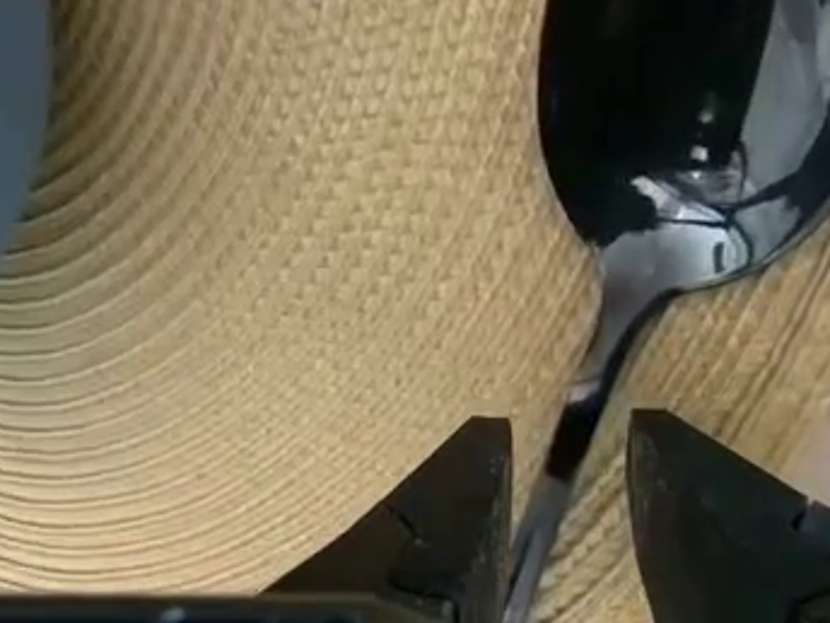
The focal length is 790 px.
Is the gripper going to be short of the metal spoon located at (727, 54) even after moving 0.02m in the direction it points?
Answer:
No
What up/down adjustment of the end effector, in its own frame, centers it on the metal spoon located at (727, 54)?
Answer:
1.9in up
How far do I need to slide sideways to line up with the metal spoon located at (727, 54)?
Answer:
0.7in right
